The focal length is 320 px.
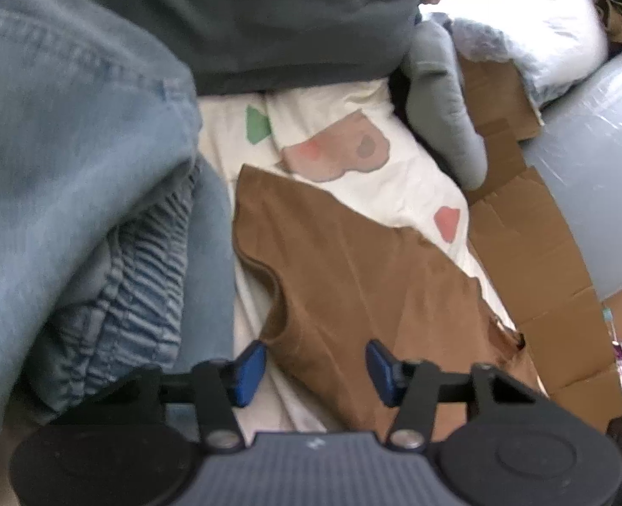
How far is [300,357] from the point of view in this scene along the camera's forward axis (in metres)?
0.180

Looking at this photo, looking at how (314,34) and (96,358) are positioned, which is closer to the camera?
(96,358)

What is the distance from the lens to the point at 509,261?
1.880 ft

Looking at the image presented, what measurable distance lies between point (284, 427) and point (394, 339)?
0.128 m

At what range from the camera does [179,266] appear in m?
0.138

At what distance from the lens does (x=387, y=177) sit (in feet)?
1.129

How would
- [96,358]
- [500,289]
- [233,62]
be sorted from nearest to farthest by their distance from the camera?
[96,358], [233,62], [500,289]

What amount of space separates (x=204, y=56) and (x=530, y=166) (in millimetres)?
607

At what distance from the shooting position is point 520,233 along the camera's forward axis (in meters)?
0.548

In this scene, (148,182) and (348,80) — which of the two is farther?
(348,80)

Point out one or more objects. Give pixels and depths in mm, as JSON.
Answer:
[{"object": "white patterned sheet", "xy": [361, 177], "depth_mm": 336}, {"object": "grey pillow", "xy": [442, 113], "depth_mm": 370}]

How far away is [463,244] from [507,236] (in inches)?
8.87

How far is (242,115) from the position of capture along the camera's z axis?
28.5 centimetres

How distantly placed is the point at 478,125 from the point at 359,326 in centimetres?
51.5

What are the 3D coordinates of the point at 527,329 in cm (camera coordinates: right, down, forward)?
(48.0, 16.1, 56.3)

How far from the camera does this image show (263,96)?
12.39 inches

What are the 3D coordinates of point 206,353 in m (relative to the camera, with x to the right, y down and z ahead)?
(-0.056, 0.053, 0.156)

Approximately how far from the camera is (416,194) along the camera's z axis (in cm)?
35.7
